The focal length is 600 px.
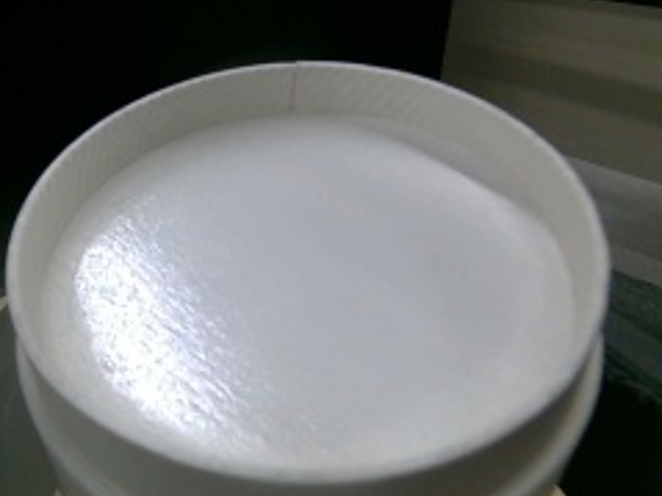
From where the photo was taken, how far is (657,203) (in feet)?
5.097

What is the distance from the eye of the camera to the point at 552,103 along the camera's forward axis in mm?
1528

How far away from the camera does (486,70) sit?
1.603 meters

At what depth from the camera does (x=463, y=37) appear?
1.612m

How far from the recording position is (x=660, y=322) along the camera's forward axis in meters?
1.479

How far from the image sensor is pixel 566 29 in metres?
1.437

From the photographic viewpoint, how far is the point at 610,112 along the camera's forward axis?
1464 mm
